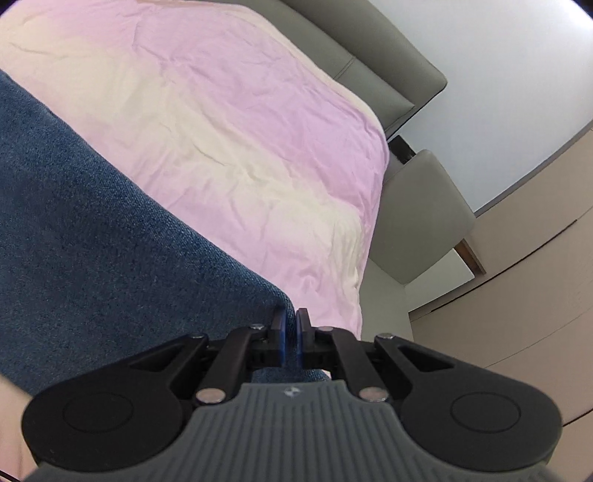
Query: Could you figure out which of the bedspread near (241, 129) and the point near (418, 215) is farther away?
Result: the point near (418, 215)
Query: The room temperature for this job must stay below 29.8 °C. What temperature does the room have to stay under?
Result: 29.8 °C
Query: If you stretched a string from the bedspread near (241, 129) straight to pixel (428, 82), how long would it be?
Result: 88.7 cm
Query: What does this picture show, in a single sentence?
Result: It shows a black gripper at the edge of a dark blue fabric, with a pink and cream bed sheet and a grey headboard behind it.
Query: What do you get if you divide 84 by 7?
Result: 12
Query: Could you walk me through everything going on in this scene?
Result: A black gripper reaches in from the bottom of the view, with a dark blue piece of fabric at its jaws. Behind it is a pink and cream sheet spread in front of a grey padded headboard. Beige panels and a pale wall fill the right side.
